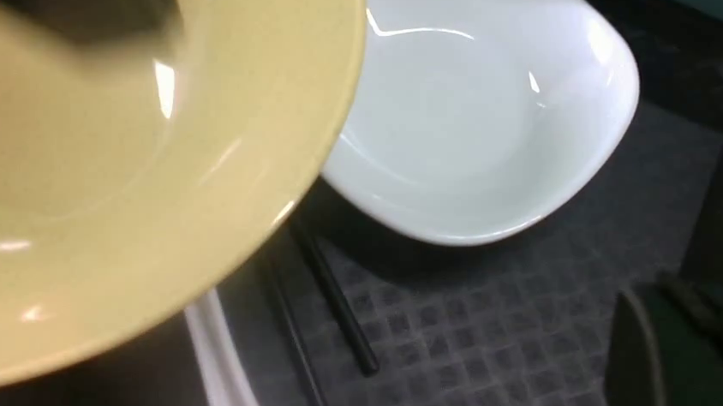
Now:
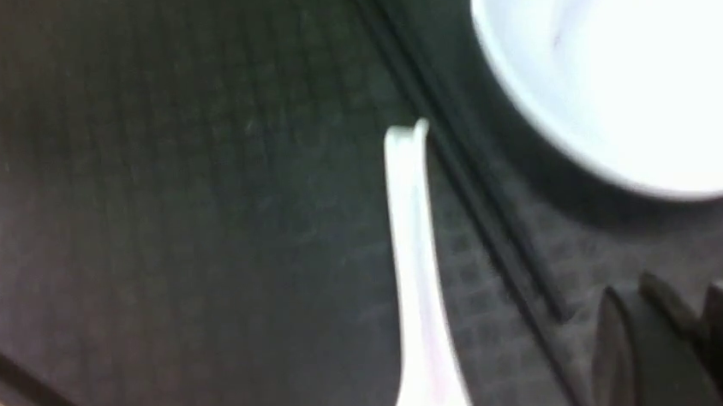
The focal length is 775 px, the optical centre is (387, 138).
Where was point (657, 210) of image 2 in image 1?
[456, 258]
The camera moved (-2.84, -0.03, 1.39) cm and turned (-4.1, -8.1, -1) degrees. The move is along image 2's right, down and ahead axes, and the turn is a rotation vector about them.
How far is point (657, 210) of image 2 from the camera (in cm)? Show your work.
In image 1: (456, 258)
Lens distortion: small
Corrected for the turn = (456, 258) rotated by (4.1, 8.1, 1) degrees = (566, 206)
Disparity in x = 566 - 657 = -91 px
Pixels from centre = 566 - 387 = 179 px
Depth = (focal length * move right - pixels from centre * move ahead) / disparity = (775 * (-2.84) - 179 * 1.39) / (-91) = (-2201 - 248.81) / (-91) = -2449.81 / (-91) = 26.9 cm
